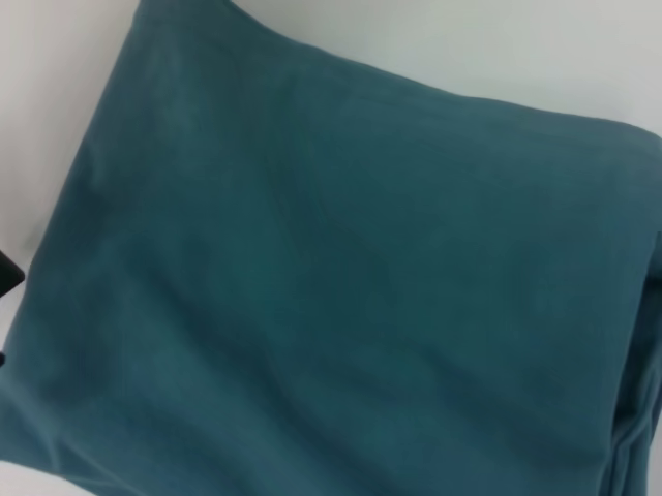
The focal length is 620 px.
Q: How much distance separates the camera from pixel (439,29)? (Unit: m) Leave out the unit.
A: 0.303
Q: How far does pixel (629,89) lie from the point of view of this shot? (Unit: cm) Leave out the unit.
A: 28.9
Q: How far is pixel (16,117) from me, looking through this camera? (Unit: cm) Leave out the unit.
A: 30.4
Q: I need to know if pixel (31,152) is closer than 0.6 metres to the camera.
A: yes
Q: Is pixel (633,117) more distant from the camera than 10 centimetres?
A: yes
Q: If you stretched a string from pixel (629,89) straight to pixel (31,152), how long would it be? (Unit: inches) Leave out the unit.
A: 11.0
